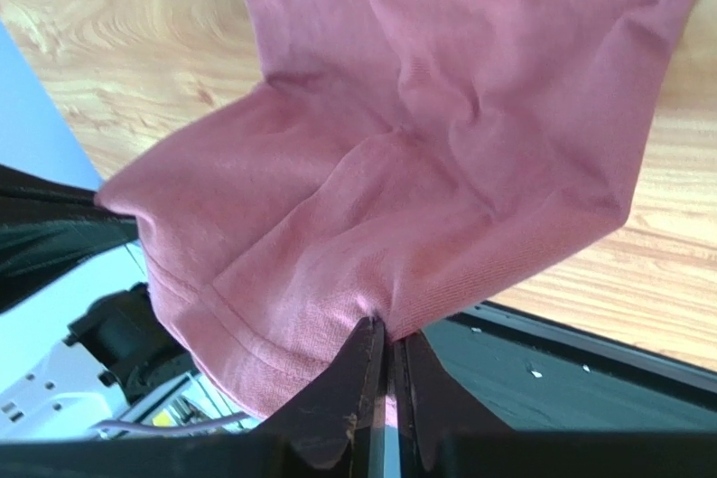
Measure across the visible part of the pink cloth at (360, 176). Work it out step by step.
True size ≈ 20.2 cm
Edge pixels: (115, 176), (637, 176)
Apparent size = 637 - 115 = 522 px
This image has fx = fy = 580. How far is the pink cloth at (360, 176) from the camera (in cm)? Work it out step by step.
Distance = focal length * true size / apparent size = 580 * 20.2 / 522 = 22.4 cm
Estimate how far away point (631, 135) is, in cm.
18.3
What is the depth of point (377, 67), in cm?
25.1
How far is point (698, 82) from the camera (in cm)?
18.3
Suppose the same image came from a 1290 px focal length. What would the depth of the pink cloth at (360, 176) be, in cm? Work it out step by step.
Distance = focal length * true size / apparent size = 1290 * 20.2 / 522 = 49.9 cm
